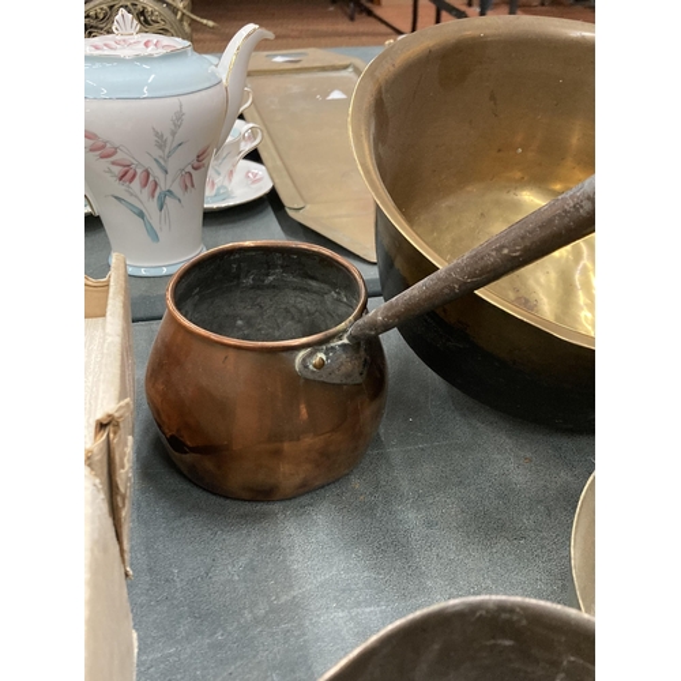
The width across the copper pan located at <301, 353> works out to 13.1 cm.
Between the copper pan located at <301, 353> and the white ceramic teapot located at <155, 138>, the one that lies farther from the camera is the white ceramic teapot.
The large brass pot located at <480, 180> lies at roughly 84.3 cm from the camera.
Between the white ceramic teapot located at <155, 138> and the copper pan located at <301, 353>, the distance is 23.8 cm.
